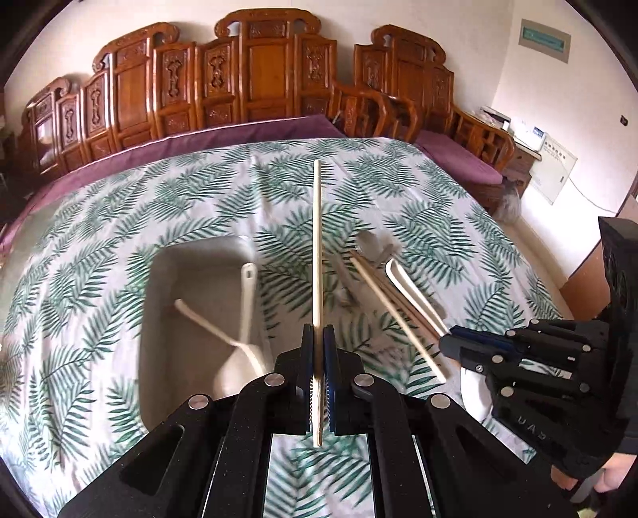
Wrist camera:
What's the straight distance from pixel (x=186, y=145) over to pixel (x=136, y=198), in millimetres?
591 mm
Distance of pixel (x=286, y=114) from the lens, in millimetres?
1044 mm
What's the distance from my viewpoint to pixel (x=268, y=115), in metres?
1.025 m
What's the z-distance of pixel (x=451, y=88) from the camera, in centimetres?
107.8 cm
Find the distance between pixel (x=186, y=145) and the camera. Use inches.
32.1 in
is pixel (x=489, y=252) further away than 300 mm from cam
yes
